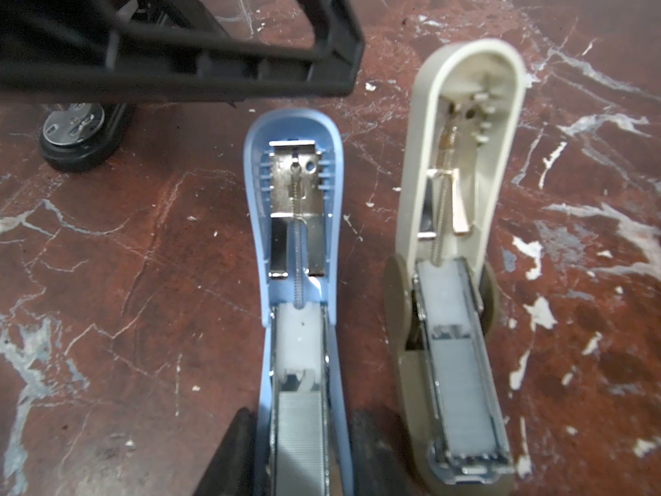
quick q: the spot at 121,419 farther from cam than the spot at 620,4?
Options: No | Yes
No
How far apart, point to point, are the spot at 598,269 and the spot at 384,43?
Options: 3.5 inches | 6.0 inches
6.0 inches
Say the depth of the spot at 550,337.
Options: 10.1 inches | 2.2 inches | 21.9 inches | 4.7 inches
4.7 inches
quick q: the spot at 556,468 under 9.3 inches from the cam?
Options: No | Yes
Yes
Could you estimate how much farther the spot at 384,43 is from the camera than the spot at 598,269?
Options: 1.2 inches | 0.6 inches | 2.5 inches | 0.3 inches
2.5 inches
